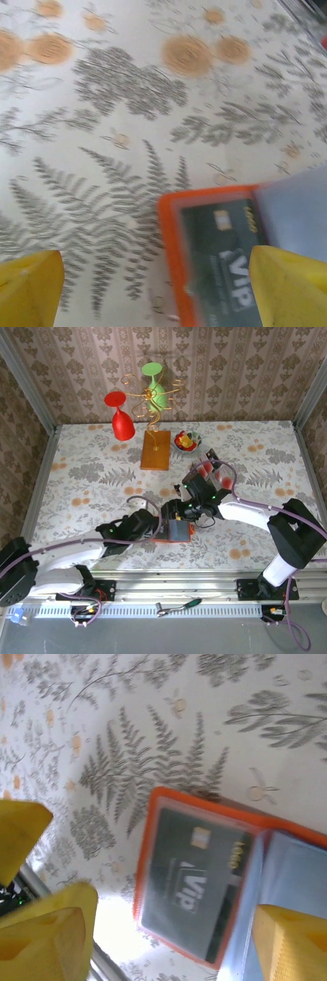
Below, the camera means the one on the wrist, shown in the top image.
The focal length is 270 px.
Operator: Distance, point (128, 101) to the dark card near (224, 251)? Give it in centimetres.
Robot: Straight line: 12.0 centimetres.
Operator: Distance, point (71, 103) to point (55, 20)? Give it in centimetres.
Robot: Straight line: 7.7 centimetres.
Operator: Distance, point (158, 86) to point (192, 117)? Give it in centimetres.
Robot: Straight line: 3.5 centimetres.
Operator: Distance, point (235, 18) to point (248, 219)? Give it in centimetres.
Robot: Straight line: 18.1 centimetres.
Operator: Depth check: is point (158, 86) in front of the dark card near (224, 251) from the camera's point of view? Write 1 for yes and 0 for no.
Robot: 0
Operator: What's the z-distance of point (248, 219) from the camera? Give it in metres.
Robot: I'd estimate 0.164 metres.
